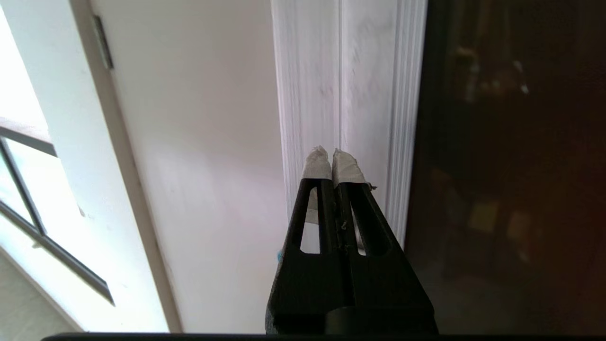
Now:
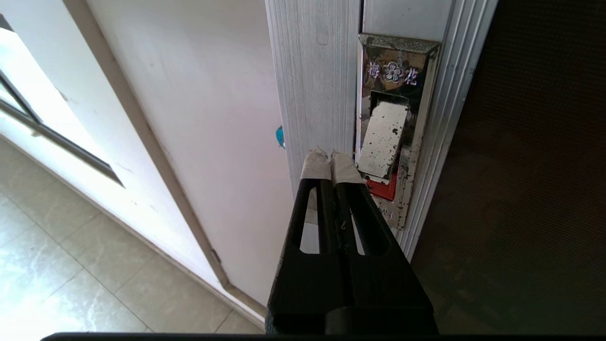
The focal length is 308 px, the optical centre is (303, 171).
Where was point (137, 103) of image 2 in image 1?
[150, 221]
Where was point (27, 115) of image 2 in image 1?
[33, 227]
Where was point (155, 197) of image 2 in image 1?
[146, 317]
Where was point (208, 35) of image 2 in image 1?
[227, 171]
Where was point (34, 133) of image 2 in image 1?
[34, 245]
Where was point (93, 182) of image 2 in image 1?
[80, 298]
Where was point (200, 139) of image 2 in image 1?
[205, 257]
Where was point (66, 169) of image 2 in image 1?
[55, 283]
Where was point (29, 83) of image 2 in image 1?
[49, 198]
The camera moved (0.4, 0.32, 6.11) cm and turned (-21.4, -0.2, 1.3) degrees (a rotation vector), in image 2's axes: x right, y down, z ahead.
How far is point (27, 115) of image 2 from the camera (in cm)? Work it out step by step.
In image 1: (33, 227)
Lens distortion: small
Without the rotation = (33, 227) rotated by (21.4, 0.2, -1.3) degrees = (35, 117)
Disparity in x = 35 − 27 = 8 px, too small to triangulate
Depth ≈ 182.7 cm
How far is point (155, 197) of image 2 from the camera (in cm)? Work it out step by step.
In image 1: (146, 317)
Lens distortion: small
Without the rotation = (146, 317) rotated by (21.4, 0.2, -1.3) degrees = (164, 195)
Disparity in x = 164 − 155 = 9 px, too small to triangulate
Depth ≈ 109.9 cm
